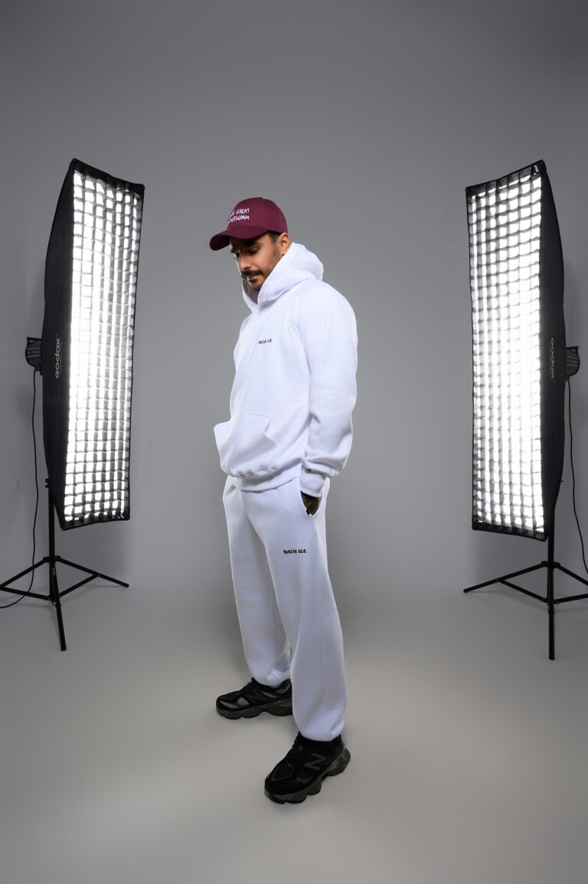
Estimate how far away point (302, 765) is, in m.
1.38
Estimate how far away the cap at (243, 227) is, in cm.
155.5
